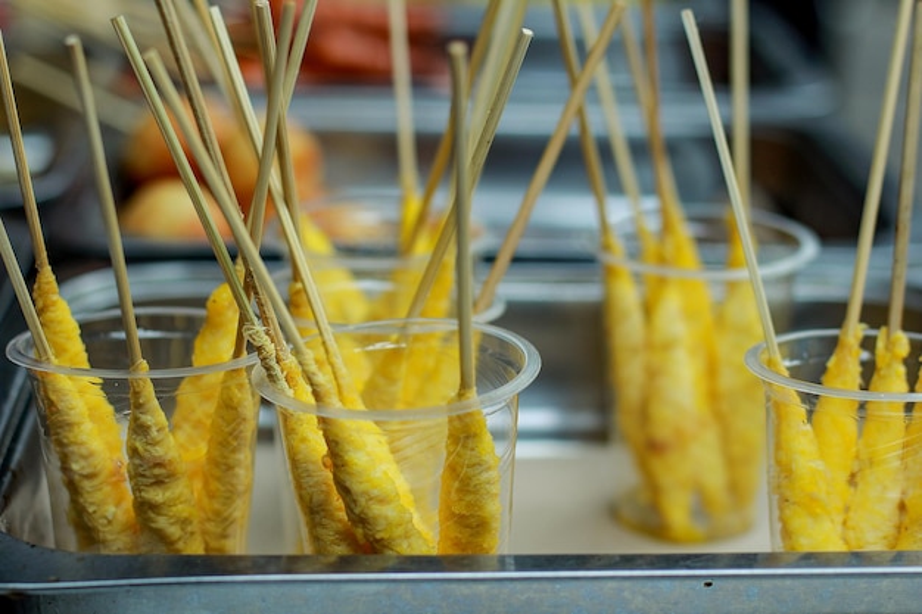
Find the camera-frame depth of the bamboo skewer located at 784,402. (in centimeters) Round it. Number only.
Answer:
57
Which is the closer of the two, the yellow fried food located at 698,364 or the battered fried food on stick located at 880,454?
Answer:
battered fried food on stick
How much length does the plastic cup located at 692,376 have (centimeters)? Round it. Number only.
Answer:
13
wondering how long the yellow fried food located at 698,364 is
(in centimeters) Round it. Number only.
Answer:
12
